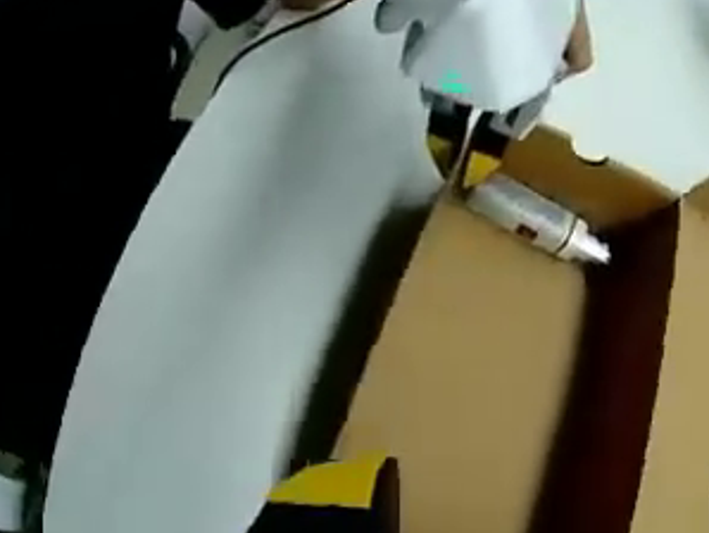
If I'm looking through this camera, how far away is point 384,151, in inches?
Its depth is about 15.5 in.
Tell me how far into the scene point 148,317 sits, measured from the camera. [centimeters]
32.6 cm.
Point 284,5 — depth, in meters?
Looks like 0.439 m.
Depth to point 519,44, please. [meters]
Approximately 0.187 m.
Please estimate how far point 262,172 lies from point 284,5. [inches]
approx 7.3 in
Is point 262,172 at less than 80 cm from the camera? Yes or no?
yes
